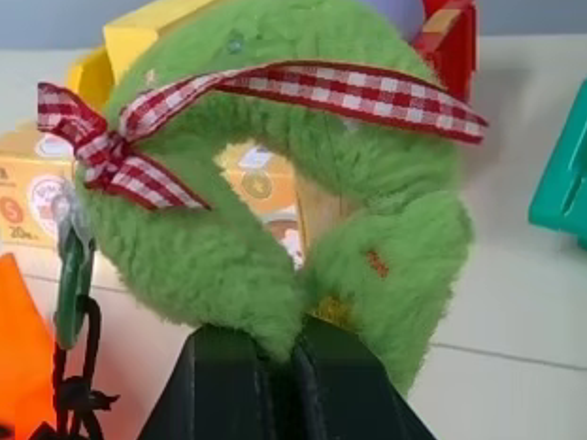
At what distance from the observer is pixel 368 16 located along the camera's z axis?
0.11 metres

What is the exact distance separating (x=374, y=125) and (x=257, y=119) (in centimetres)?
1.6

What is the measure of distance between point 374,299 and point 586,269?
0.29 meters

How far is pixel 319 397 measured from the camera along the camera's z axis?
0.08 metres

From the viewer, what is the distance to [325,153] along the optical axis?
0.10 meters

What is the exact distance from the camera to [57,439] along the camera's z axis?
0.17 metres

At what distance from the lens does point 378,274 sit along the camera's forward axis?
0.10m

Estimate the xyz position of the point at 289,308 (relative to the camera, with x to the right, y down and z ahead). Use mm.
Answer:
(-1, 11, 93)

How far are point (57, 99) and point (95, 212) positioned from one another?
16 mm

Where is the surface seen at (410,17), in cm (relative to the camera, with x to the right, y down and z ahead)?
(6.4, -11.2, 43.8)

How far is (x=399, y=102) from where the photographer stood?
0.10m

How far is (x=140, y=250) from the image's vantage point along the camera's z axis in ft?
0.30

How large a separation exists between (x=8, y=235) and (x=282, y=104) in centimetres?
39.4

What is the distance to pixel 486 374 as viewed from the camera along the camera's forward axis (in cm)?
31.1

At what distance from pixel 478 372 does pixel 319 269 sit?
22.8 cm

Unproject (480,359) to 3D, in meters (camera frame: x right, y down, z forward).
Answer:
(0.077, 0.059, 0.318)

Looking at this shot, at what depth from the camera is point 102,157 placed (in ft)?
0.30
